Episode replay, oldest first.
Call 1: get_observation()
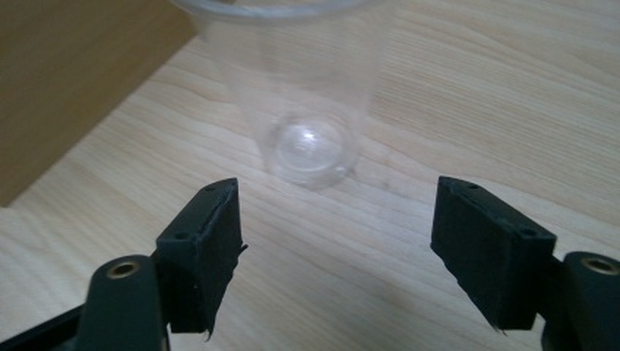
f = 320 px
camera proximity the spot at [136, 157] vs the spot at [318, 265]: The spot at [318, 265].
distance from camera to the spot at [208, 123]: 6.9 in.
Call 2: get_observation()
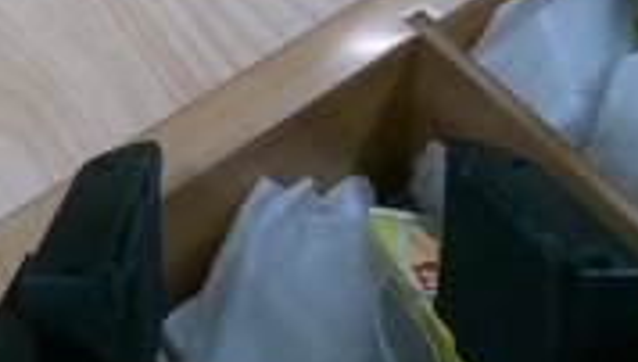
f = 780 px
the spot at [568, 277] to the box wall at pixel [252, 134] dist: 2.2 in.
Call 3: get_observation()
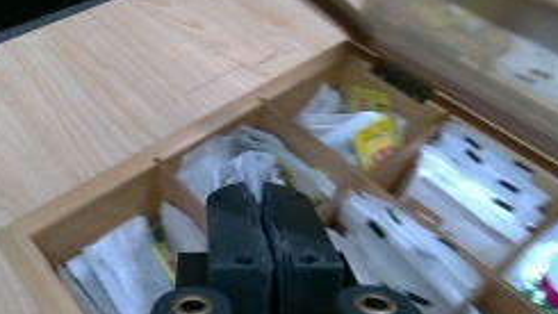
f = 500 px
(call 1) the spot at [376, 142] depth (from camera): 6.5 in.
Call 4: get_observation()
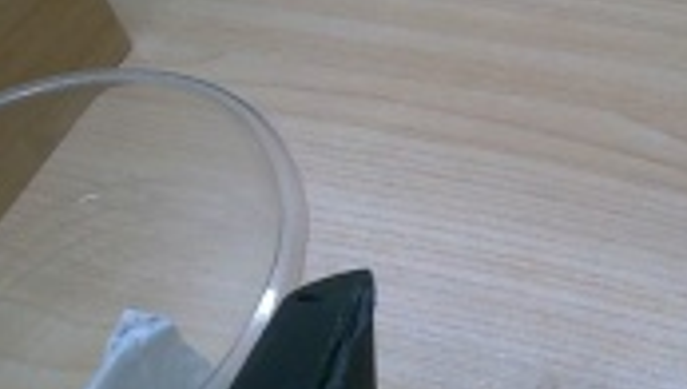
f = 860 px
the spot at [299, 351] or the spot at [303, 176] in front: The spot at [299, 351].
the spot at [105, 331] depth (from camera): 9.0 in.
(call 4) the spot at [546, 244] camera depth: 8.3 in.
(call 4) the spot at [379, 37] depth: 10.8 in.
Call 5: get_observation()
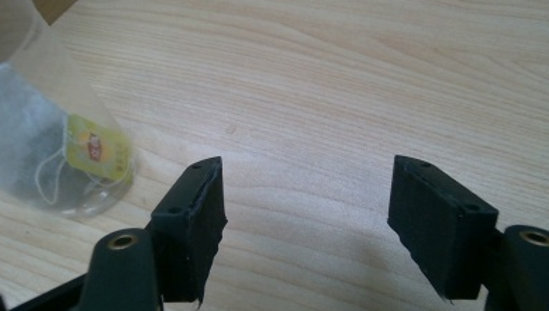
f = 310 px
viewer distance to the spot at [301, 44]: 7.2 in.
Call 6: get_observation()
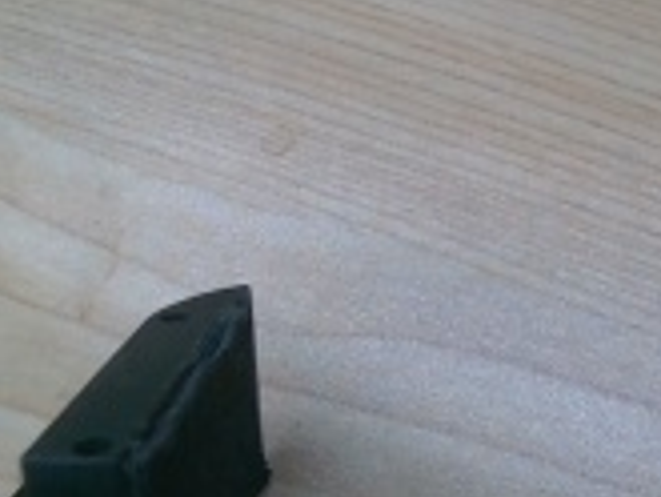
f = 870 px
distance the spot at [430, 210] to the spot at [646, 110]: 1.5 in.
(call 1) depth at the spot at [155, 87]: 7.6 in.
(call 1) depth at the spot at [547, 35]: 7.7 in.
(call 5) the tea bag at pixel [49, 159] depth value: 4.6 in.
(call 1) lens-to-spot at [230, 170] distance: 6.3 in.
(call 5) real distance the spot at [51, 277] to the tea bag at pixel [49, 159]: 2.0 in.
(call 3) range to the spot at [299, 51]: 16.7 in.
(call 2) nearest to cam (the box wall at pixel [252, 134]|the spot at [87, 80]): The box wall at pixel [252, 134].
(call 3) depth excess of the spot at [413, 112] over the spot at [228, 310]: 8.5 in.
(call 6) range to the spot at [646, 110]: 5.1 in.
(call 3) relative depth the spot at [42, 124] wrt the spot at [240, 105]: 3.2 in.
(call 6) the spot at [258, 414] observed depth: 4.2 in.
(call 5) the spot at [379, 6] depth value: 7.7 in.
